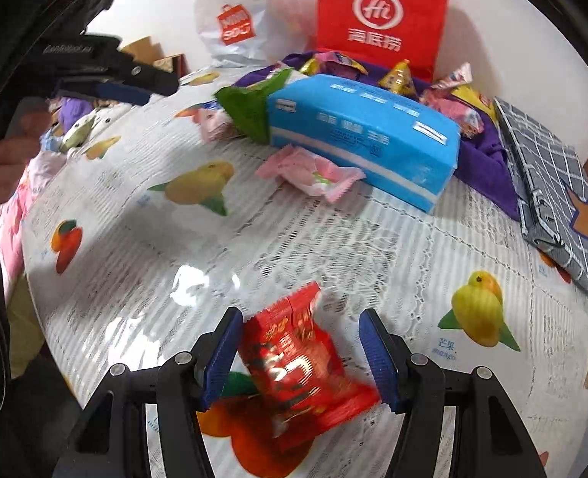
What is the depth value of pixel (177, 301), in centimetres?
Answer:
13.0 cm
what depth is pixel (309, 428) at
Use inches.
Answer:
3.1 in
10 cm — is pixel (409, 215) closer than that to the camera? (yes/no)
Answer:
no
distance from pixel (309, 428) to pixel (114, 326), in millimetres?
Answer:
138 mm
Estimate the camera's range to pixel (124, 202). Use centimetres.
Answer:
17.9 cm
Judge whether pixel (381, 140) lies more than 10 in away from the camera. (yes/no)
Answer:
no
